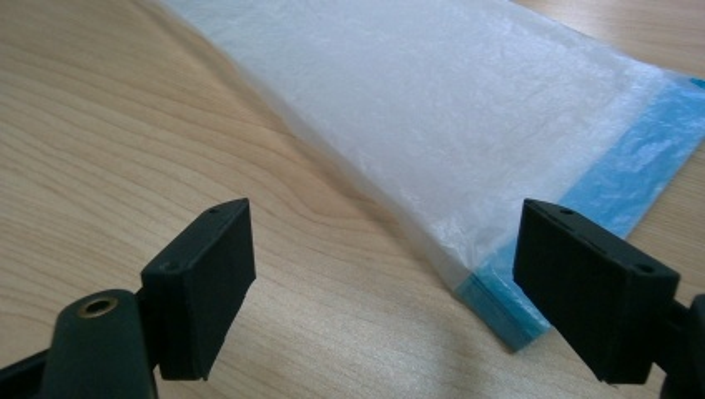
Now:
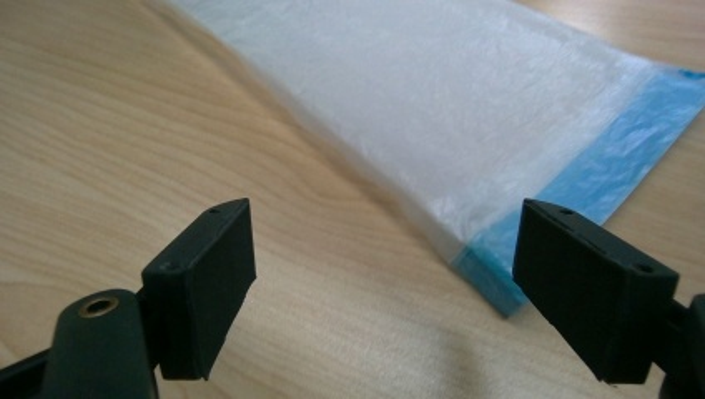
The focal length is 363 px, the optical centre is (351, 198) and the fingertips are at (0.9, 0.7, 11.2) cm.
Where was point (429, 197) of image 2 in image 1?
[432, 218]
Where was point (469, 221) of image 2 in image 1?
[475, 246]
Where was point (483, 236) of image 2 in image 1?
[490, 263]
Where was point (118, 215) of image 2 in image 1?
[97, 232]
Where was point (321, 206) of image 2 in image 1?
[316, 225]
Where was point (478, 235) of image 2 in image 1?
[485, 261]
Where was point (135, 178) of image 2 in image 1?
[116, 191]
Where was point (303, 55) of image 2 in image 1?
[297, 59]
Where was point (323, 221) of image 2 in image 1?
[318, 242]
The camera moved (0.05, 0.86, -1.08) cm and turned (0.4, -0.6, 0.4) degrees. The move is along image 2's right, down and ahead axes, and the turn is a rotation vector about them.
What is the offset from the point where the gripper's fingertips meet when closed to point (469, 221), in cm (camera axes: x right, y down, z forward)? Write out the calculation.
In image 1: (475, 246)
Lens distortion: small
Without the rotation = (475, 246) rotated by (-0.4, 0.6, -0.4) degrees = (480, 248)
Shift in y = 248 - 221 = 27 px
Pixels from centre = 248 - 198 = 50 px
Depth = (focal length × move down - pixels from centre × move ahead) / shift = (363 × 0.86 - 50 × (-1.08)) / 27 = (312.18 - (-54)) / 27 = 366.18 / 27 = 13.6 cm
Right of the camera = (x - centre x) × depth / focal length = (469 - 351) × 13.6 / 363 = 4.4 cm
Down from the camera = (y - centre y) × depth / focal length = (221 - 198) × 13.6 / 363 = 0.9 cm
From the fingertips = (right, down, depth) - fingertips = (4.4, 0.9, 13.6) - (0.9, 0.7, 11.2) = (3.5, 0.2, 2.4) cm
Between the fingers? no
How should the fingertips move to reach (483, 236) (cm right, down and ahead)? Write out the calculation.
In image 1: (490, 263)
Lens distortion: small
Without the rotation = (490, 263) rotated by (-0.4, 0.6, -0.4) degrees = (495, 265)
Shift in y = 265 - 236 = 29 px
Pixels from centre = 265 - 198 = 67 px
Depth = (focal length × move down - pixels from centre × move ahead) / shift = (363 × 0.86 - 67 × (-1.08)) / 29 = (312.18 - (-72.36)) / 29 = 384.54 / 29 = 13.3 cm
Right of the camera = (x - centre x) × depth / focal length = (483 - 351) × 13.3 / 363 = 4.8 cm
Down from the camera = (y - centre y) × depth / focal length = (236 - 198) × 13.3 / 363 = 1.4 cm
From the fingertips = (right, down, depth) - fingertips = (4.8, 1.4, 13.3) - (0.9, 0.7, 11.2) = (3.9, 0.7, 2.1) cm
Between the fingers? no
